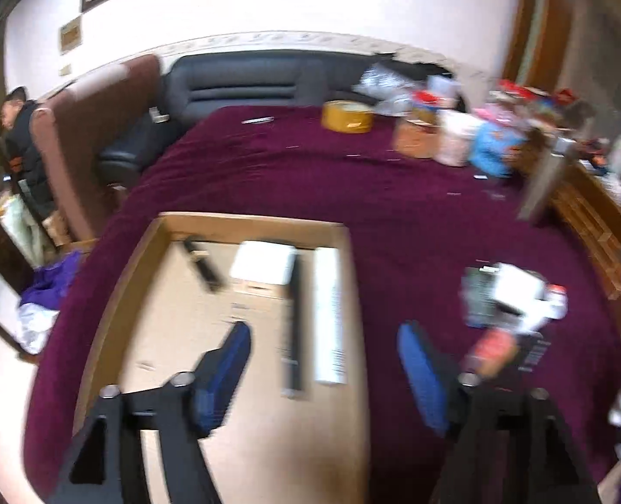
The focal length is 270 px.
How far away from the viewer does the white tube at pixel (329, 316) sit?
22.4 cm
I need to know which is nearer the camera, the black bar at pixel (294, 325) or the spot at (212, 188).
the black bar at pixel (294, 325)
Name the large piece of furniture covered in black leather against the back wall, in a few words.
A sofa
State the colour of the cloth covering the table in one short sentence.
The tablecloth is dark purple.
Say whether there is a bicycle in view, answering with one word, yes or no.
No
